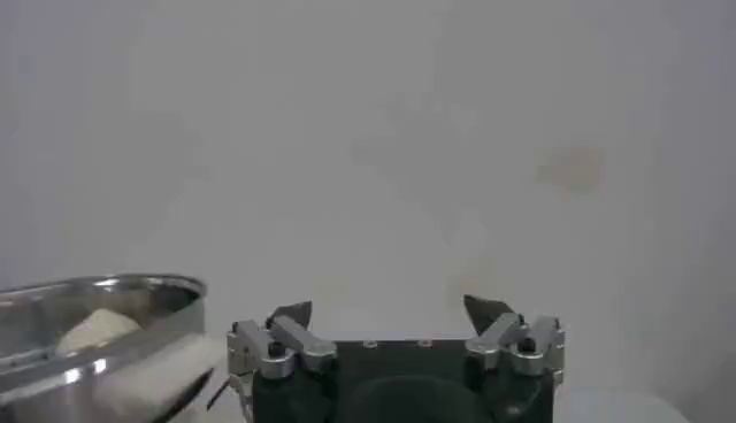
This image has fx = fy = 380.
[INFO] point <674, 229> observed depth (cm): 51.0
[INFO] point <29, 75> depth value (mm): 699
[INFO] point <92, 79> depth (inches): 26.3
